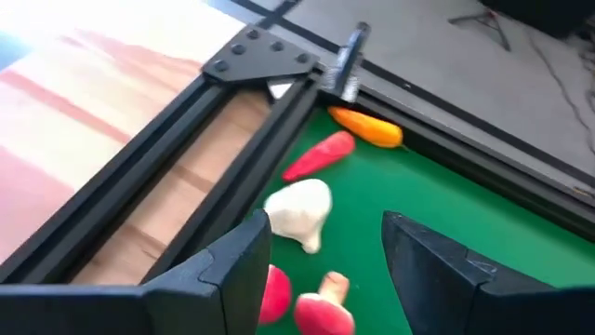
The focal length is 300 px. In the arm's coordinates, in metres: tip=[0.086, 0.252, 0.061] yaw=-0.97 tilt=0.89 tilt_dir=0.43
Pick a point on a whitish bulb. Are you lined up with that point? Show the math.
Whitish bulb: at (299, 211)
Where the gripper would land if lowered straight down: (293, 266)
Error right in the image ~ -0.001 m
Error up in the image ~ 0.024 m
Image right, in the arm's axes = (cos(yaw), sin(yaw)) = (cos(-0.97), sin(-0.97)) = (0.565, -0.825)
Image up, in the arm's axes = (-sin(yaw), cos(yaw)) = (0.825, 0.565)
Move = error right * image right + error up * image up = -0.001 * (0.565, -0.825) + 0.024 * (0.825, 0.565) = (0.019, 0.014) m
New position = tip + move = (0.086, 0.252) + (0.019, 0.014) = (0.105, 0.266) m
Distance to move = sqrt(0.019**2 + 0.014**2) = 0.024 m
Lined up (within 0.02 m)? 0.024 >= 0.02, so no
